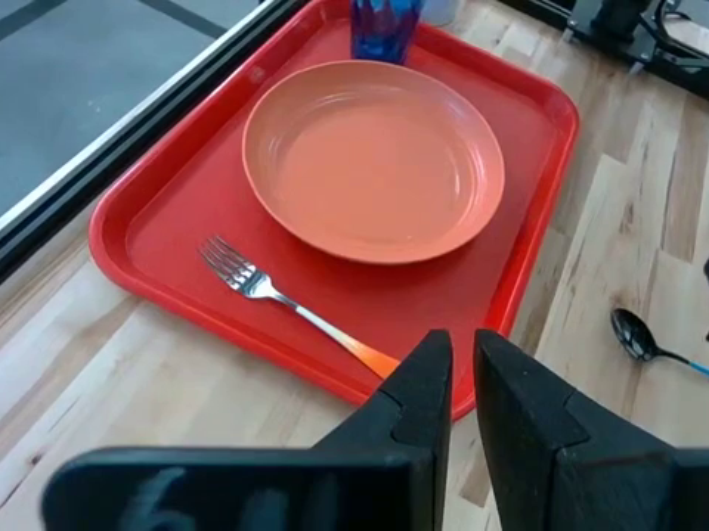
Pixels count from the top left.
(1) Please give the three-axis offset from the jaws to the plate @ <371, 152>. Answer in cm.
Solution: left: 6.5 cm / up: 0.1 cm / forward: 40.8 cm
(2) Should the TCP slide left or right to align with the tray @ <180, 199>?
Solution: left
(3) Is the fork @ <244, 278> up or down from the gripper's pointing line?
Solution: down
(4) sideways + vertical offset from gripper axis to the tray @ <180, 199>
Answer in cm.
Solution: left: 22.9 cm / down: 3.1 cm
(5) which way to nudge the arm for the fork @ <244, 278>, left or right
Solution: left
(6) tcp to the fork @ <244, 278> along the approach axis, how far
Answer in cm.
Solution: around 27.9 cm
